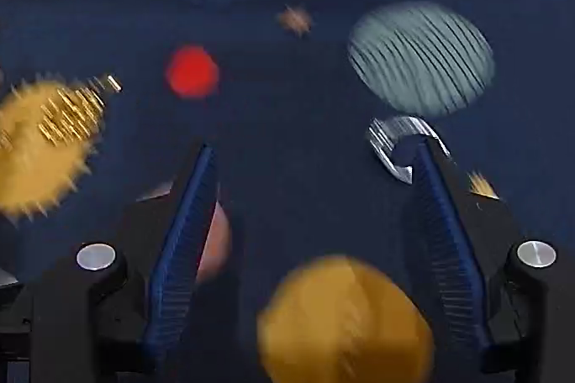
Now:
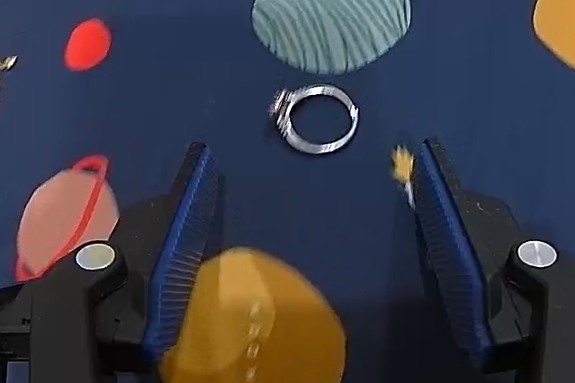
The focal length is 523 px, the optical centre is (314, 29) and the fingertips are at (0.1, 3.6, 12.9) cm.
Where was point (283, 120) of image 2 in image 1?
[384, 153]
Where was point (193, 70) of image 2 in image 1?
[298, 103]
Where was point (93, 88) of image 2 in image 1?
[201, 114]
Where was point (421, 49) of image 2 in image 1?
[500, 95]
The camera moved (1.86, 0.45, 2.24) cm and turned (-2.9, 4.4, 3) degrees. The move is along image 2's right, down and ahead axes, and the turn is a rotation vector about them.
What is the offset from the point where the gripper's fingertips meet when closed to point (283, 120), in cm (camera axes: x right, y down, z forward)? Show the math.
Match in image 1: (384, 153)
Lens distortion: small
With the camera's turn undone = (384, 153) rotated by (2.9, -4.4, -3) degrees = (349, 122)
Shift in x = 349 - 283 = 66 px
Pixels from centre = 349 - 314 = 35 px
Depth = (focal length * move right - pixels from centre * move ahead) / shift = (523 * 1.86 - 35 * 2.24) / 66 = (972.78 - 78.4) / 66 = 894.38 / 66 = 13.6 cm
Right of the camera = (x - centre x) * depth / focal length = (283 - 314) * 13.6 / 523 = -0.8 cm
Down from the camera = (y - centre y) * depth / focal length = (120 - 29) * 13.6 / 523 = 2.4 cm
Offset = (right, down, depth) - fingertips = (-0.8, 2.4, 13.6) - (0.1, 3.6, 12.9) = (-0.9, -1.2, 0.7) cm
If I closed now, would that point be between the fingertips? maybe
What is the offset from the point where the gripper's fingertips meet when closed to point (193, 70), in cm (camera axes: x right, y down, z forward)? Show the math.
Match in image 1: (298, 103)
Lens distortion: small
With the camera's turn undone = (298, 103) rotated by (2.9, -4.4, -3) degrees = (261, 78)
Shift in x = 261 - 193 = 68 px
Pixels from centre = 261 - 314 = -53 px
Depth = (focal length * move right - pixels from centre * move ahead) / shift = (523 * 1.86 - (-53) * 2.24) / 68 = (972.78 - (-118.72)) / 68 = 1091.5 / 68 = 16.1 cm
Right of the camera = (x - centre x) * depth / focal length = (193 - 314) * 16.1 / 523 = -3.7 cm
Down from the camera = (y - centre y) * depth / focal length = (70 - 29) * 16.1 / 523 = 1.3 cm
Offset = (right, down, depth) - fingertips = (-3.7, 1.3, 16.1) - (0.1, 3.6, 12.9) = (-3.8, -2.3, 3.2) cm
If I closed now, would that point be between the fingertips? no
